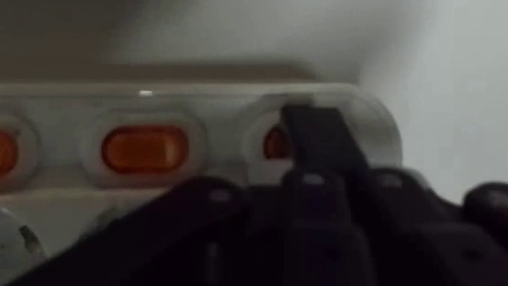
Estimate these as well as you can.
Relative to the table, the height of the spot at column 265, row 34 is 0 centimetres.
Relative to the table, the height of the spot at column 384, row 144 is 4 centimetres.
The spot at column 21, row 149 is 4 centimetres above the table.
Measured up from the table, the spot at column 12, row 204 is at 4 centimetres.
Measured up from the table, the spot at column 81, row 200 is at 4 centimetres.
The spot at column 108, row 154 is 4 centimetres above the table.
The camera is 20 centimetres above the table.
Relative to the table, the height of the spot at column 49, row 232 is 4 centimetres.
